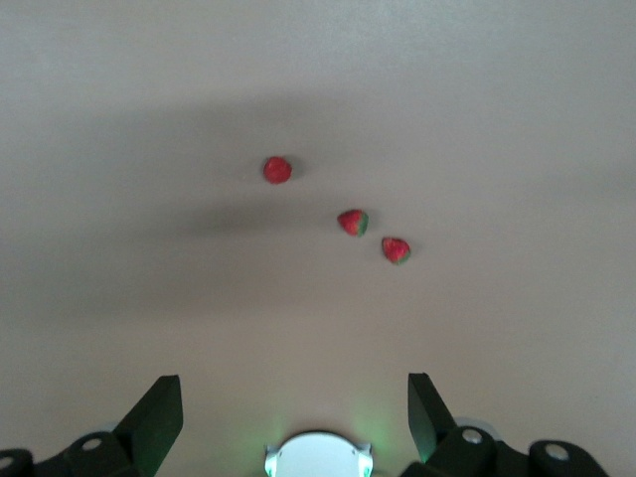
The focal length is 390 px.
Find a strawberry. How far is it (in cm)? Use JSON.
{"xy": [354, 221], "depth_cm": 46.4}
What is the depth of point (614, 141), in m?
0.43
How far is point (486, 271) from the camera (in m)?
0.51
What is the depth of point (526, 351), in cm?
56.7
